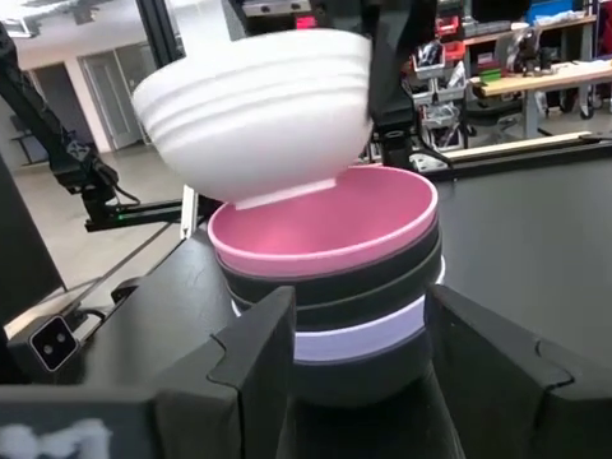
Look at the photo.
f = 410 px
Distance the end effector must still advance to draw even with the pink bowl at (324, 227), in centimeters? About 20.4cm along the axis.
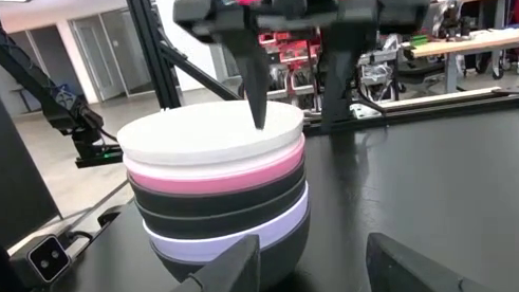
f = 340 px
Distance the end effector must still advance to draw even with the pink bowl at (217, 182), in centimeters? About 12.1cm along the axis.
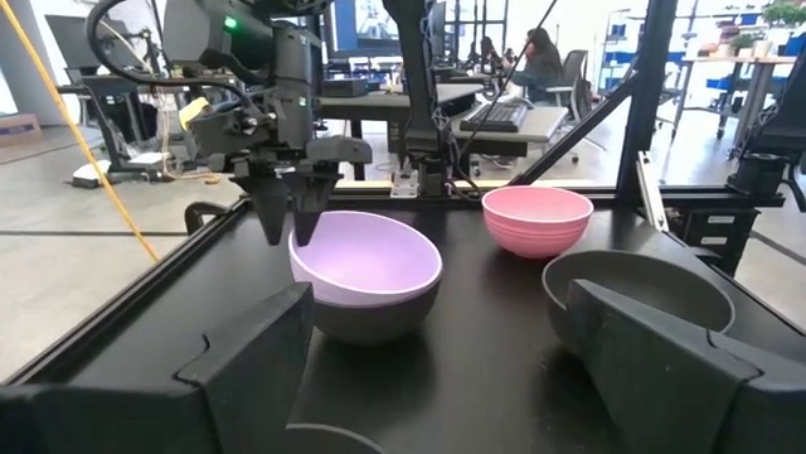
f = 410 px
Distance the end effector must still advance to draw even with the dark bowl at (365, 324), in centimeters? About 20.0cm along the axis.
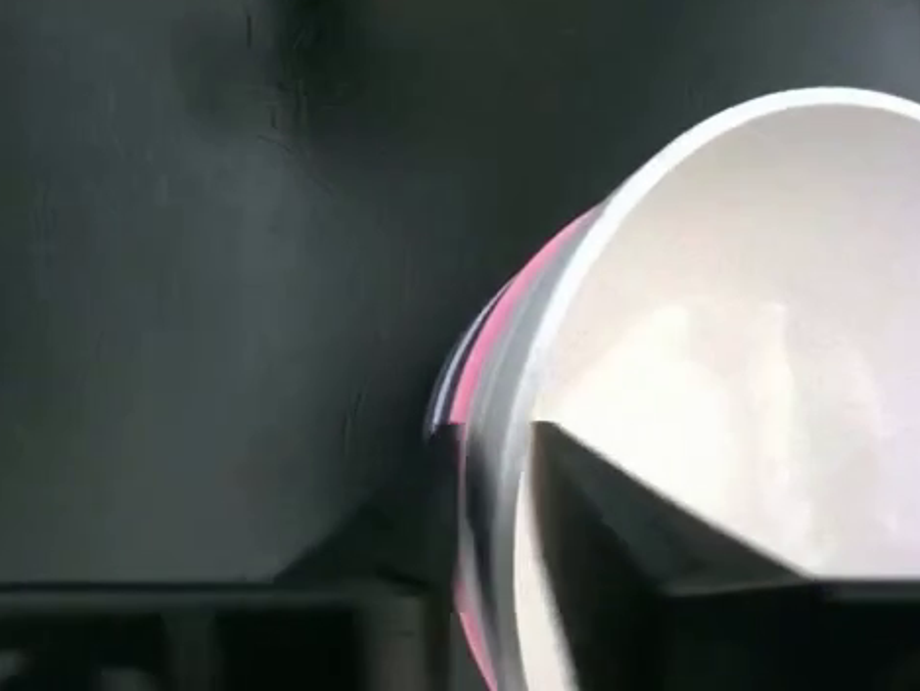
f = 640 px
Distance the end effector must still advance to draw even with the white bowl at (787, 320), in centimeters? About 6.3cm along the axis.
